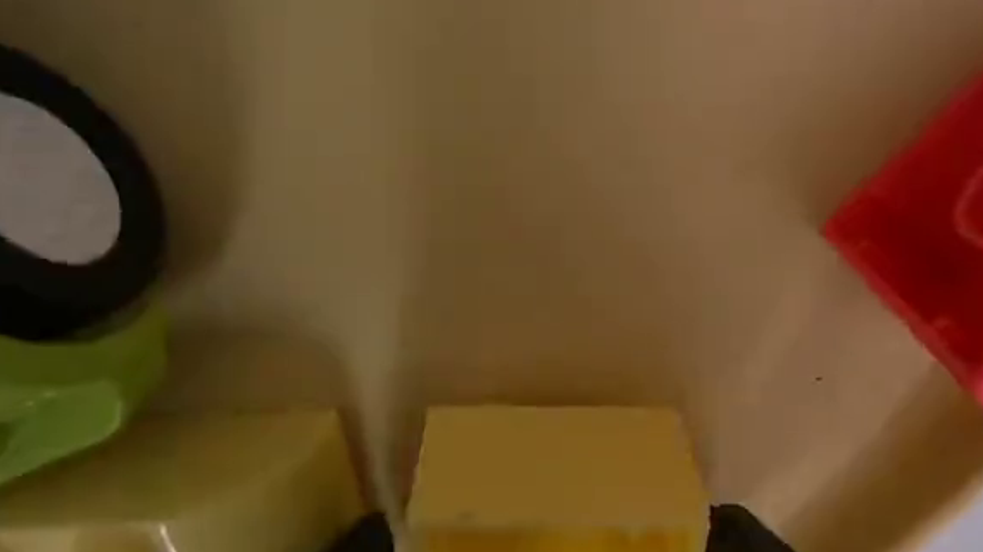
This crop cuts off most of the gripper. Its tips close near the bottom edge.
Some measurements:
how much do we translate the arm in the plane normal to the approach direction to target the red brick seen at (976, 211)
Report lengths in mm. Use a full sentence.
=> In the plane normal to the approach direction, the tool must move to align with the red brick seen at (976, 211) by 37 millimeters right and 54 millimeters up.
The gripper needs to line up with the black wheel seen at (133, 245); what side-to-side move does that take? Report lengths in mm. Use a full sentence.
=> I need to move sideways to line up with the black wheel seen at (133, 245), and the move is 46 millimeters left.
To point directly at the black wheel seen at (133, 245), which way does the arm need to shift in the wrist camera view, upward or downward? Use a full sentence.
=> To line up on the black wheel seen at (133, 245), the camera view shows the gripper should go up.
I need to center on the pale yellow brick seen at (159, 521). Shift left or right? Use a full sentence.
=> Relative to the end effector, the pale yellow brick seen at (159, 521) falls on the left.
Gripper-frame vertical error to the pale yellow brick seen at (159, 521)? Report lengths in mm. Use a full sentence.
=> From the hand camera's perspective, the pale yellow brick seen at (159, 521) is offset from the gripper centerline by 23 millimeters up.
